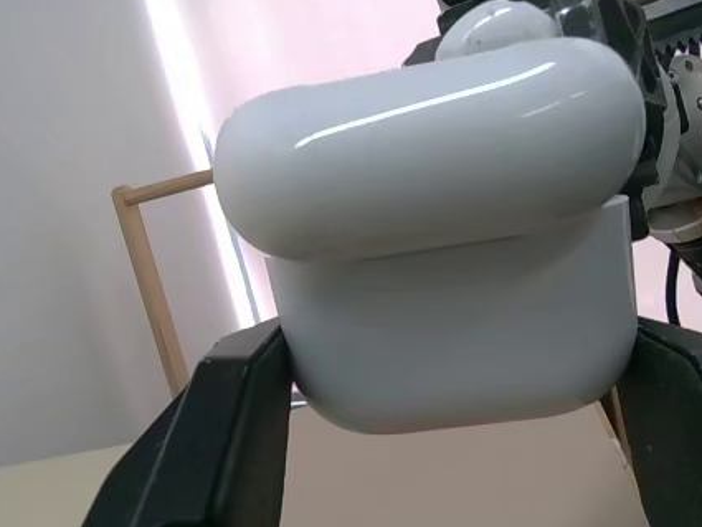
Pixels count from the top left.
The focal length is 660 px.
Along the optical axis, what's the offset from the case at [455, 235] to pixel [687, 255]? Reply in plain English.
Along the optical axis, pixel [687, 255] lies beyond the case at [455, 235] by 0.206 m.
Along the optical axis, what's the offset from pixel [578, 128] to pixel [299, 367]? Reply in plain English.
Along the optical axis, pixel [299, 367] lies beyond pixel [578, 128] by 0.023 m.
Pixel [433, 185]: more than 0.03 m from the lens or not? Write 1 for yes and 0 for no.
1
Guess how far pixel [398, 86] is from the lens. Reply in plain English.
Pixel [398, 86] appears at a camera distance of 0.075 m.
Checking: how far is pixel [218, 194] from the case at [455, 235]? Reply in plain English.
Pixel [218, 194] and the case at [455, 235] sit about 0.029 m from each other.
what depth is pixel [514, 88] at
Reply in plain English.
The picture puts pixel [514, 88] at a depth of 0.071 m.
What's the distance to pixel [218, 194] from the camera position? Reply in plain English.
The range from the camera to pixel [218, 194] is 0.080 m.
